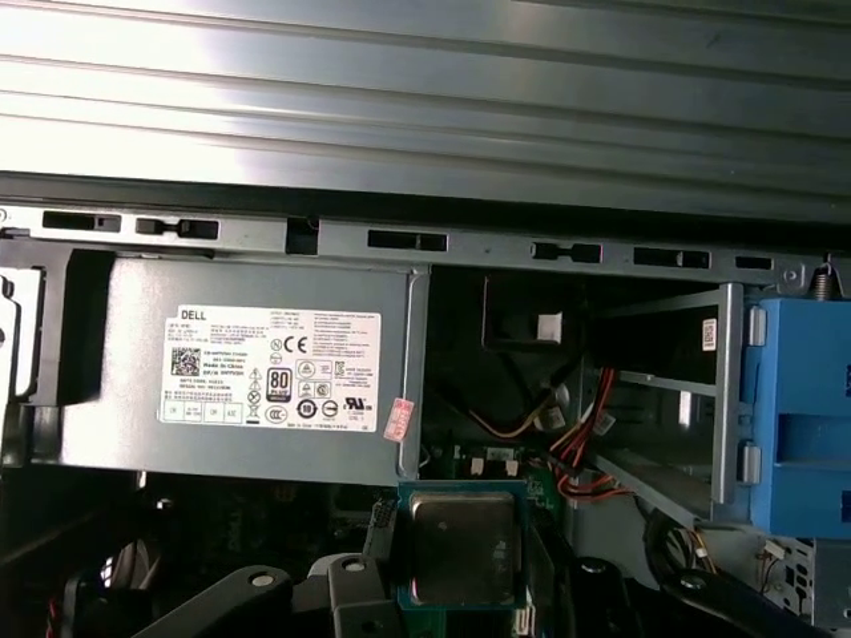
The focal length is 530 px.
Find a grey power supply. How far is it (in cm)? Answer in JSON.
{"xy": [254, 386], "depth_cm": 18.7}
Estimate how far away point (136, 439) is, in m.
0.186
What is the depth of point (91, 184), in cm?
17.6
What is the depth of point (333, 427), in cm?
18.7
